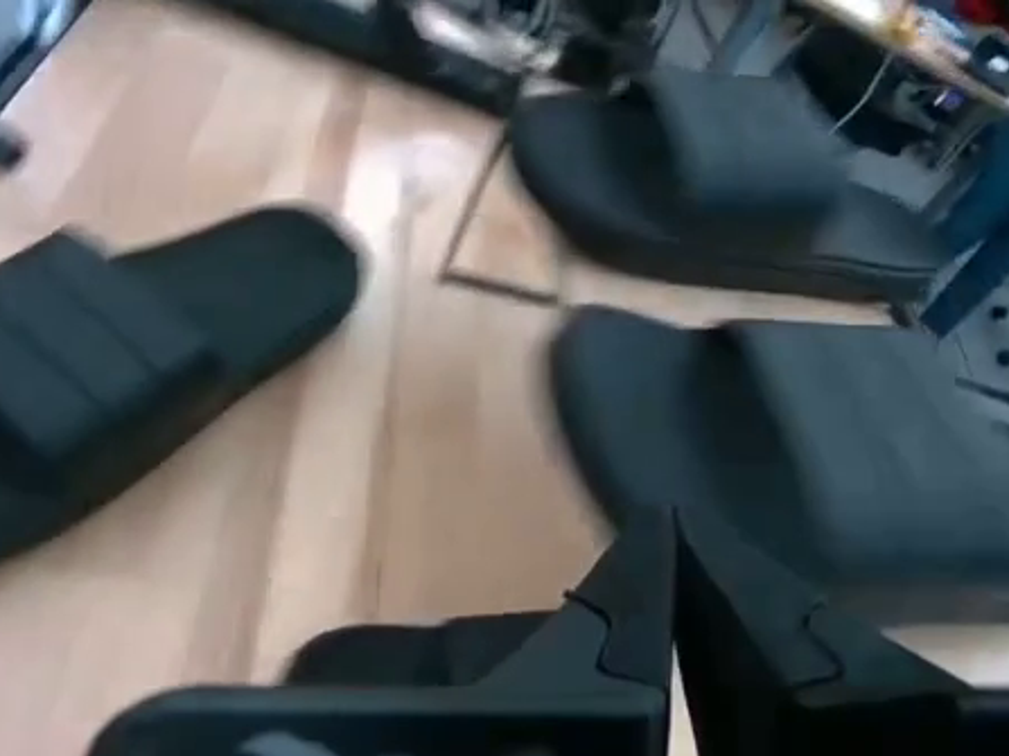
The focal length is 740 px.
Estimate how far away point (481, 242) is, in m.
0.53
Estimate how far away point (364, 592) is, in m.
0.33
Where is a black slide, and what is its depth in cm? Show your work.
Location: (55, 373)
Edges: (24, 251), (147, 470)
Apparent size = √((147 − 24)² + (470 − 251)²) = 251 px
True size ≈ 9.7 cm
Depth = focal length × true size ÷ apparent size = 740 × 9.7 ÷ 251 = 28.6 cm
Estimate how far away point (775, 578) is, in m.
0.08
